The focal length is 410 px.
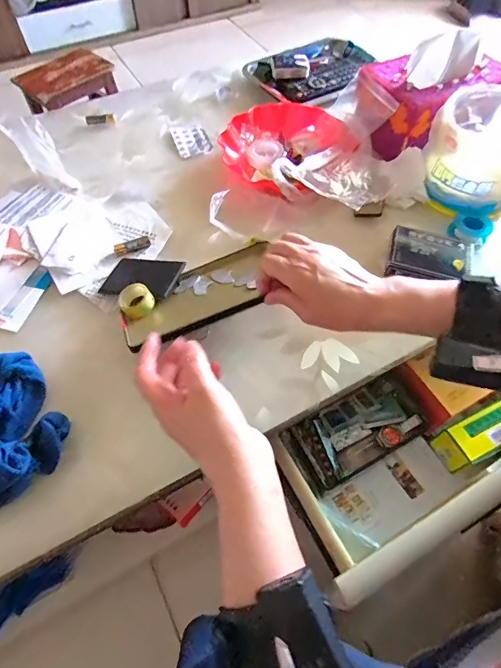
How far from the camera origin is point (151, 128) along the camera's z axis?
27.91 inches

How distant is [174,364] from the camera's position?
365 millimetres

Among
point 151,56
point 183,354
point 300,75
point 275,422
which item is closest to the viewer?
point 183,354

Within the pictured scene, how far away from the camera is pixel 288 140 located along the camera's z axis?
2.188 feet

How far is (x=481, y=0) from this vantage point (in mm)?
2109

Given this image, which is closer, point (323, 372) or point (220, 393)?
point (220, 393)

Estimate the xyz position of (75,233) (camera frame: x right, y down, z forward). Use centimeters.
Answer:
(-23.9, -13.7, 55.4)

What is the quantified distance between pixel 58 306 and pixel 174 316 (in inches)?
6.11

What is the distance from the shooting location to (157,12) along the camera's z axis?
1905 mm

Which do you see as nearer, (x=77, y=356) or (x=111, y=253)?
(x=77, y=356)

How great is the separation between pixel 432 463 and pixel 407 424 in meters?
0.081

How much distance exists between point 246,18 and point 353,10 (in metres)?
0.578

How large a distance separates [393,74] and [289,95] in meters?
0.194

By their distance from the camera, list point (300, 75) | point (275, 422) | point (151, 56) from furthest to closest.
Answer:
point (151, 56) → point (300, 75) → point (275, 422)

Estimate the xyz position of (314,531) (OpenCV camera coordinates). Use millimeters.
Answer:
(90, 276, 569)

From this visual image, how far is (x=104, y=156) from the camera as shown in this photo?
0.662m

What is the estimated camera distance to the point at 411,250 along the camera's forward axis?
19.96 inches

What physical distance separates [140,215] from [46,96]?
0.876 m

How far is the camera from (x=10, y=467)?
0.359m

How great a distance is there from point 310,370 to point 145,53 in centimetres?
197.9

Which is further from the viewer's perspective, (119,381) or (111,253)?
(111,253)

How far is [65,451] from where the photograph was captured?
403 mm

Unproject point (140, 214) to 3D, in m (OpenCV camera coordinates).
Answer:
(-0.161, -0.174, 0.591)
